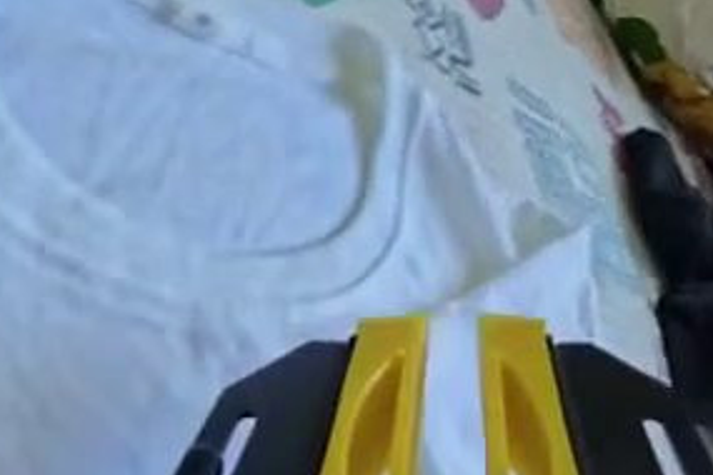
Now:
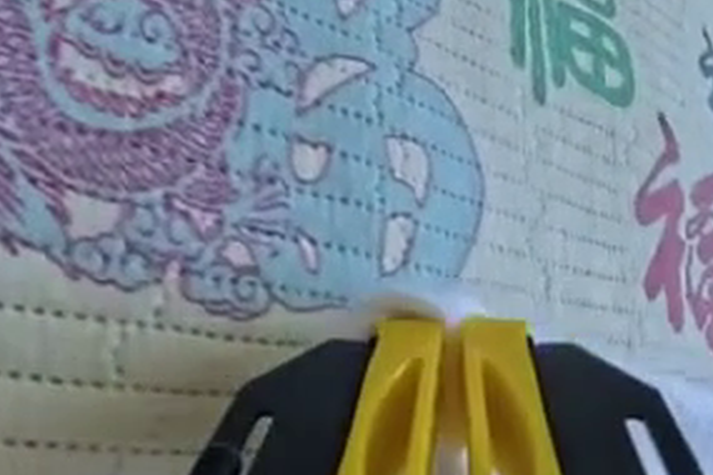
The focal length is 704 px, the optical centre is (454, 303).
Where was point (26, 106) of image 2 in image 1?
out of view
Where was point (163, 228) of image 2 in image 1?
out of view
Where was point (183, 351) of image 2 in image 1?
out of view
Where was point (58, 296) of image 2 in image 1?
out of view
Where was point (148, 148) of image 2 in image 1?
out of view
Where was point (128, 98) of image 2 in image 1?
out of view
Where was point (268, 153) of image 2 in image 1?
out of view
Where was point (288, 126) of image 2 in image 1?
out of view
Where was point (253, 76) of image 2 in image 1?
out of view
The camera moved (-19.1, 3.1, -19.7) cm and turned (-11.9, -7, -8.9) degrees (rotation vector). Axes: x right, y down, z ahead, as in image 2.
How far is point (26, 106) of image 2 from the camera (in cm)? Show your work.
In image 1: out of view, so can't triangulate
Depth by eye ≈ 15.3 cm
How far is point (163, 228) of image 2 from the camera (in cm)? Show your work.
In image 1: out of view, so can't triangulate
Depth by eye ≈ 17.6 cm
